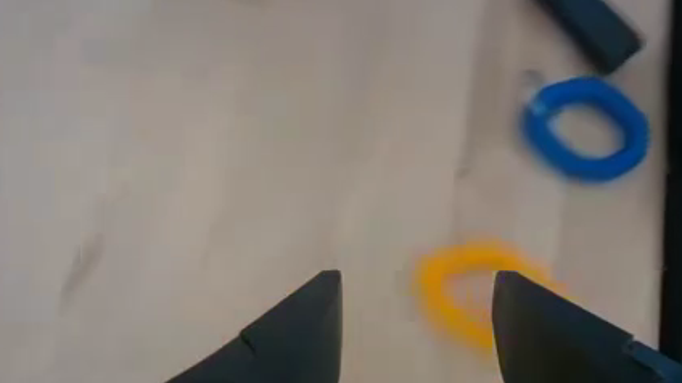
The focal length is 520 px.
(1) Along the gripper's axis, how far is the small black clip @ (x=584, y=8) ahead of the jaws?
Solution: About 15.4 cm.
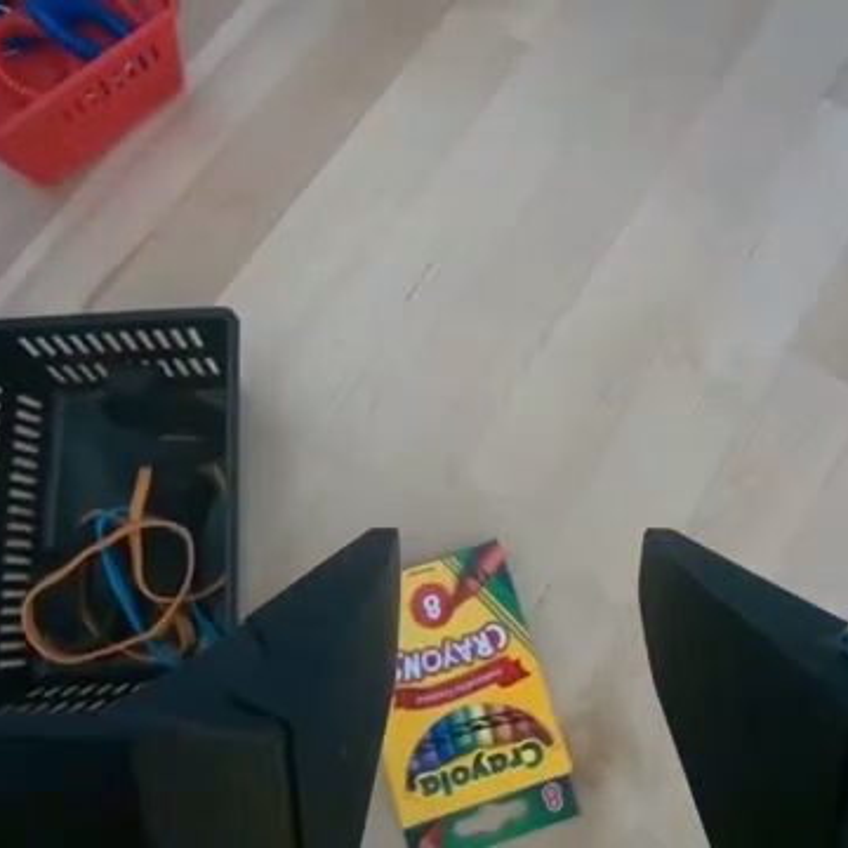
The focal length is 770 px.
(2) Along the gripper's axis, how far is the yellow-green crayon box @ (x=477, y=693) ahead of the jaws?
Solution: About 15.7 cm.
